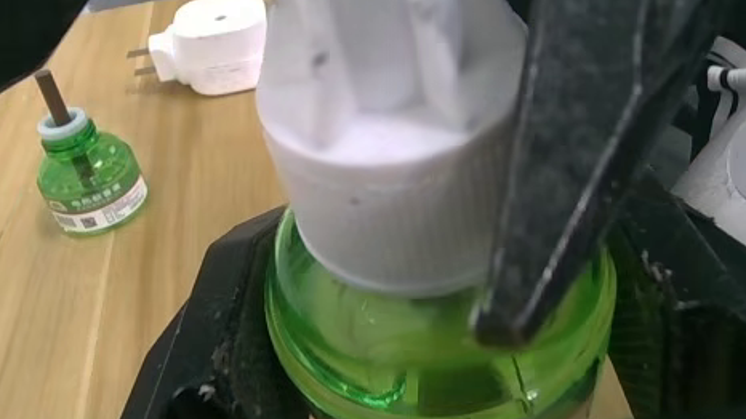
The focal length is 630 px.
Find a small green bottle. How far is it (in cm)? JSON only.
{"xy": [90, 179], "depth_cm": 27.4}
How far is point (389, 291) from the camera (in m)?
0.06
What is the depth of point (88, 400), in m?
0.22
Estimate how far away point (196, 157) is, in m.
0.33
